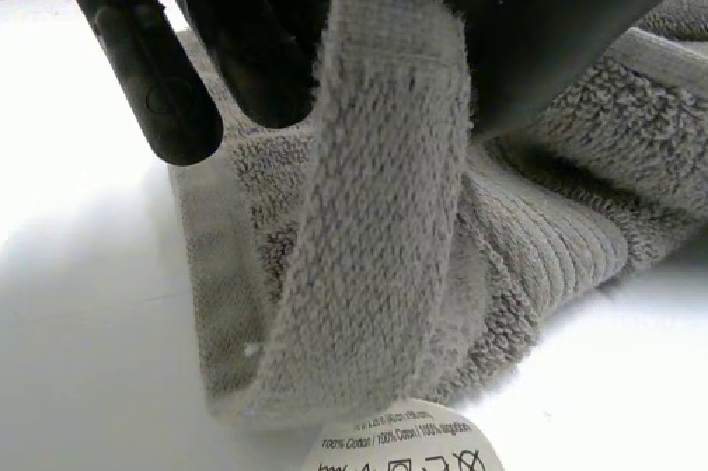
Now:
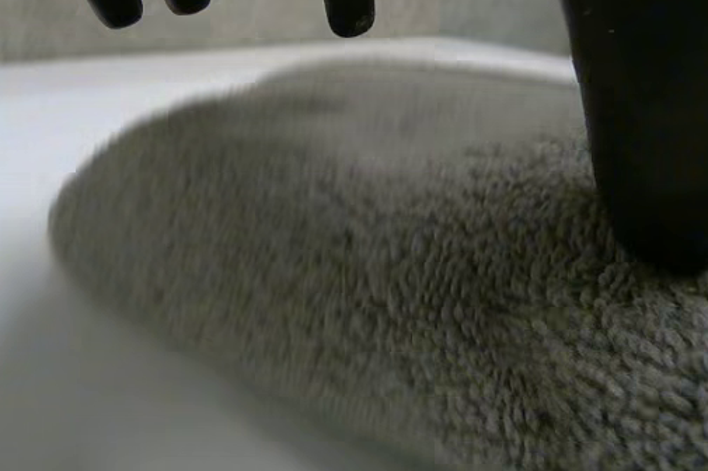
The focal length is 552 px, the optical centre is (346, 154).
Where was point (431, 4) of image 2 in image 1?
out of view
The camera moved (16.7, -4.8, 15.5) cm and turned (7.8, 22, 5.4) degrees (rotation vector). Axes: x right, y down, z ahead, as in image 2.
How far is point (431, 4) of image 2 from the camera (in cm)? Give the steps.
In image 1: out of view, so can't triangulate
Depth by eye ≈ 90.7 cm
